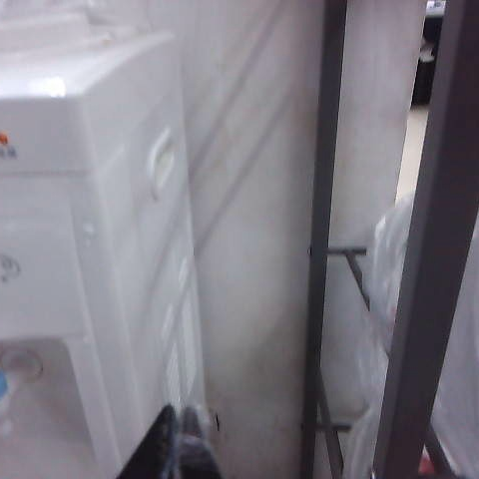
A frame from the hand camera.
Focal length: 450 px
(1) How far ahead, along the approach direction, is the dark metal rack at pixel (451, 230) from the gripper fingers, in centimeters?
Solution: 10.1 centimeters
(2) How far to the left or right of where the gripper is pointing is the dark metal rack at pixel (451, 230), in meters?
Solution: right 0.103 meters
